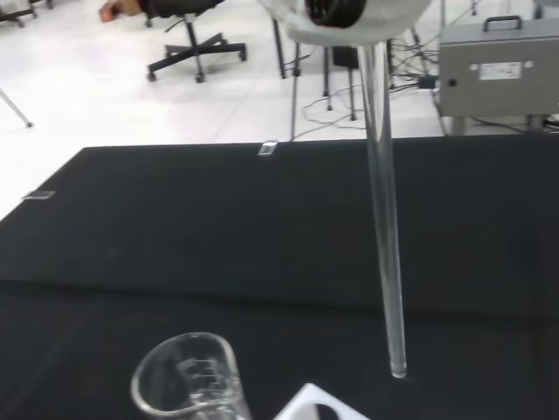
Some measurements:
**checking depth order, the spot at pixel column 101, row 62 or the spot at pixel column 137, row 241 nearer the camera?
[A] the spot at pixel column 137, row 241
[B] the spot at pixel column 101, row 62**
[A] the spot at pixel column 137, row 241

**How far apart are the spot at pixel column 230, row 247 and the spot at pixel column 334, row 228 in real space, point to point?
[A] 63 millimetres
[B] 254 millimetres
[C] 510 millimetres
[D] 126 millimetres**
[D] 126 millimetres

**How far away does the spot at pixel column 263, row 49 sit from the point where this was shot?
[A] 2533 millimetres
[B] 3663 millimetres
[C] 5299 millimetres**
[B] 3663 millimetres

